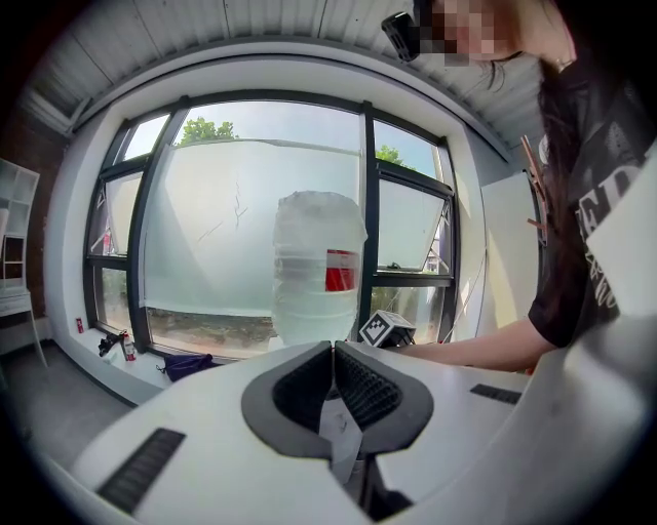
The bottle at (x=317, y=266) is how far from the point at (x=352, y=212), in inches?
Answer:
Straight line: 6.9 in.
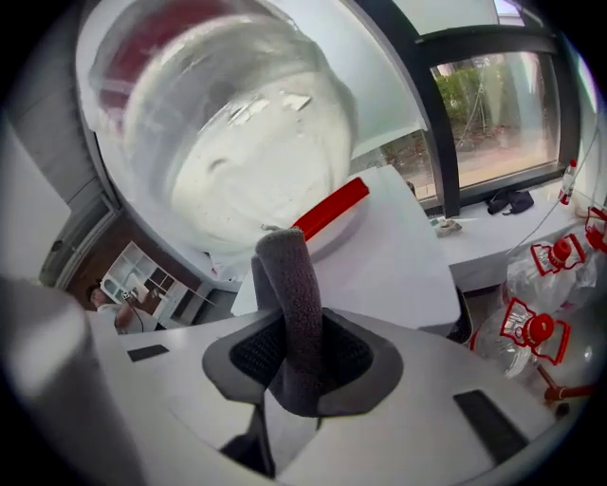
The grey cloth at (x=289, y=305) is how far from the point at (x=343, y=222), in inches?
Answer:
Straight line: 4.4 in.
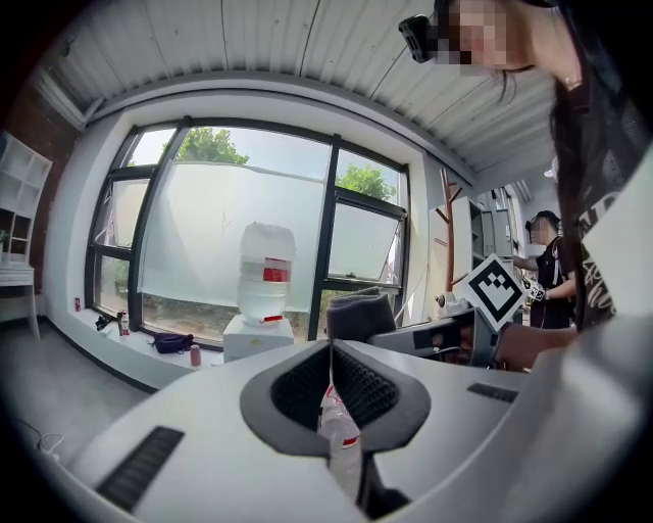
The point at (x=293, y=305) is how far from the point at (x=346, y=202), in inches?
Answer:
Straight line: 41.6 in.
